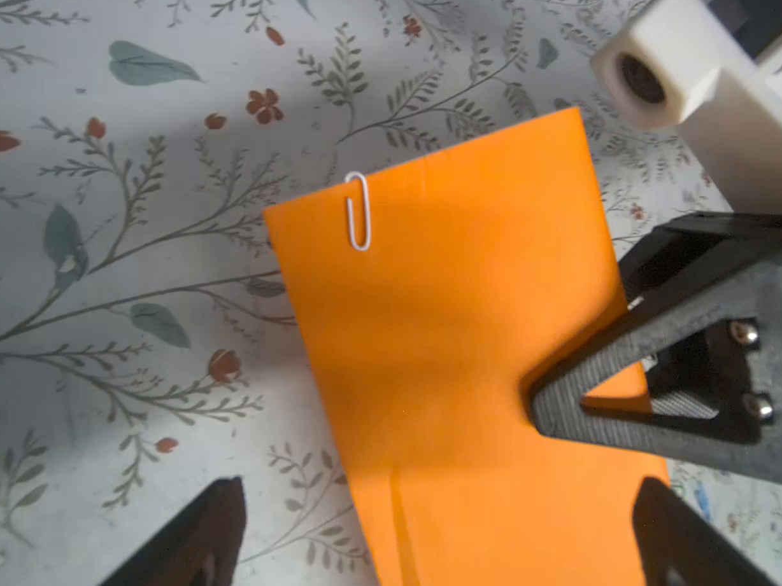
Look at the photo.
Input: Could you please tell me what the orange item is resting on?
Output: A floral-patterned surface
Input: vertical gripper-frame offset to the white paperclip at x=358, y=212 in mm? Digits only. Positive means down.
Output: -40
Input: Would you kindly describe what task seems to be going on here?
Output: A robot arm with a black gripper seems to be handling an orange paper-like item on a floral surface.
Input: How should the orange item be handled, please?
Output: Gently, by its edge, to avoid creasing it
